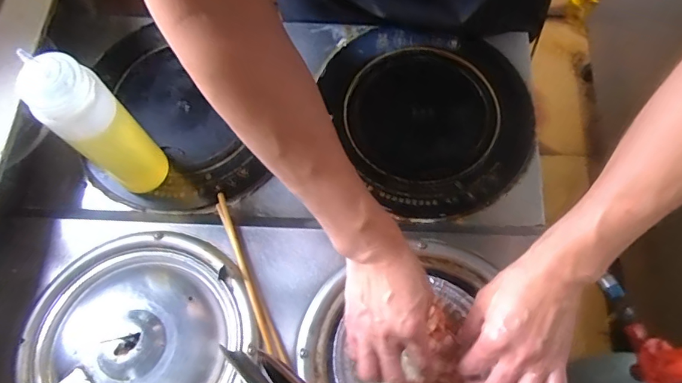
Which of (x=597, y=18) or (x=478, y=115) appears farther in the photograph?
(x=597, y=18)

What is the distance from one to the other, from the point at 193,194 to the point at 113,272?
0.13 m

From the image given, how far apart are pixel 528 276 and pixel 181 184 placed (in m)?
0.41

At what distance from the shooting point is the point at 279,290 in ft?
1.72

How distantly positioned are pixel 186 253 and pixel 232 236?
55 mm

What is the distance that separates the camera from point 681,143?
351 mm

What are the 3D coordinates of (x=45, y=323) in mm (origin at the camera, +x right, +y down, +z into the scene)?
(-319, 144, 512)

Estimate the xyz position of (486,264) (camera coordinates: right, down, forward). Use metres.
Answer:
(0.161, 0.082, 0.514)

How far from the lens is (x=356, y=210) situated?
411 mm

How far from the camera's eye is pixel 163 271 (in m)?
0.56

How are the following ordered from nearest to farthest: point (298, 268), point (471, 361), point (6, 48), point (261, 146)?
point (261, 146) < point (471, 361) < point (298, 268) < point (6, 48)

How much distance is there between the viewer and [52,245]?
1.861 feet

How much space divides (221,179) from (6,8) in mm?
333

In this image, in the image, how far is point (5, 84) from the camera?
607mm

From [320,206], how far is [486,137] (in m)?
0.29

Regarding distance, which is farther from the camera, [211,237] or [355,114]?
[355,114]

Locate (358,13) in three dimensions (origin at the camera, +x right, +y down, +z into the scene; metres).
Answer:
(0.025, -0.240, 0.669)

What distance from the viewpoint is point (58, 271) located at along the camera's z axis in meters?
0.55

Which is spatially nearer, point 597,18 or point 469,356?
point 469,356

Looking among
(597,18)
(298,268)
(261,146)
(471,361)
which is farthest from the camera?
(597,18)

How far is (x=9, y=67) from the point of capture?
60.3cm

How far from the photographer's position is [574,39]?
1555mm

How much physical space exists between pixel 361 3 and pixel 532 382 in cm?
50.7
